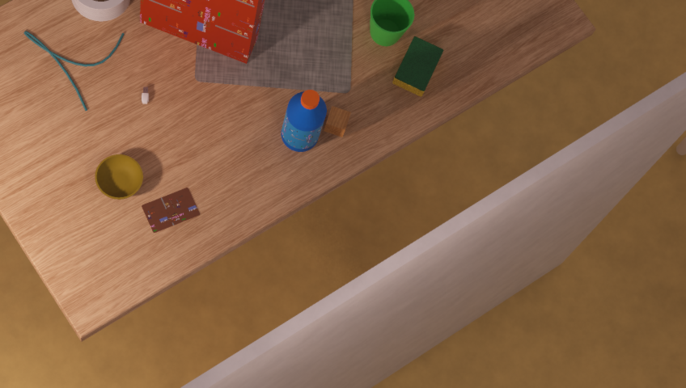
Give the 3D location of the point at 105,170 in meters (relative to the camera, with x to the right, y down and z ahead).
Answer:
(-0.403, -0.040, 2.603)

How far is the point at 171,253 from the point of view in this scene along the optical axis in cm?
258.0

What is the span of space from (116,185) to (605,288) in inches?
54.51

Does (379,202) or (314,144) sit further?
(379,202)

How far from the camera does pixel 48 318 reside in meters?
3.344

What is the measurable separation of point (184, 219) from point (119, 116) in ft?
0.713

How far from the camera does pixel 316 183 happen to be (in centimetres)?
265.7

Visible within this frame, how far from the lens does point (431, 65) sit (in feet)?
8.947

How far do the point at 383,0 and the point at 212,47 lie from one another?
31.3 centimetres

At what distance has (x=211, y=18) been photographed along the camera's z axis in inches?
102.30

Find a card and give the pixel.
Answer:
[171,210]

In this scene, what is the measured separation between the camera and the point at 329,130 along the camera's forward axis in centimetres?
268.1

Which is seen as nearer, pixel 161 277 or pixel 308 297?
pixel 161 277

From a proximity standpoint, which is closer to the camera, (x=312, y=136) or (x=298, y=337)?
(x=298, y=337)

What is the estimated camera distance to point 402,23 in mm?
2752

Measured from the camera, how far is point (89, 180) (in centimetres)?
260.3

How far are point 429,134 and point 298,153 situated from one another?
98.4cm

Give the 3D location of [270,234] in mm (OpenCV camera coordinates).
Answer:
(-164, 92, 3475)
